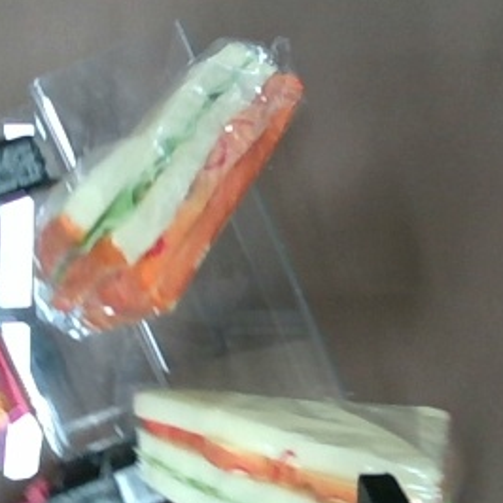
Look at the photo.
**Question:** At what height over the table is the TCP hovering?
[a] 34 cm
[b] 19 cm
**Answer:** a

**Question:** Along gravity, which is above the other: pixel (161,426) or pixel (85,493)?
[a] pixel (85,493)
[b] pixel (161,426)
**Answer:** b

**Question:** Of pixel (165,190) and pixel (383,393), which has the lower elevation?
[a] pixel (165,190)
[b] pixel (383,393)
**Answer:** b

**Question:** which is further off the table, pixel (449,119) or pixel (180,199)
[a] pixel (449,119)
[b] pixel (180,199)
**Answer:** b

